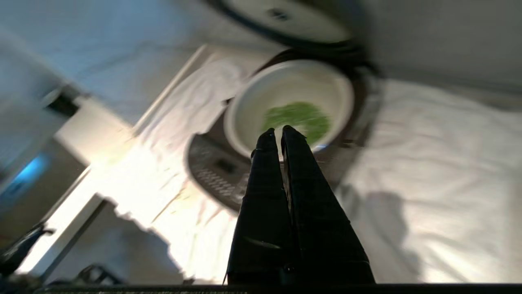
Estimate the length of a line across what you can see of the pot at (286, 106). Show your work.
True size ≈ 24.2 cm
Edge pixels: (226, 111), (354, 101)
Apparent size = √((354 - 226)² + (111 - 101)²) = 128 px
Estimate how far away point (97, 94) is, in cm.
72.2
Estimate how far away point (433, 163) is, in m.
0.479
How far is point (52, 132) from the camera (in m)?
1.103
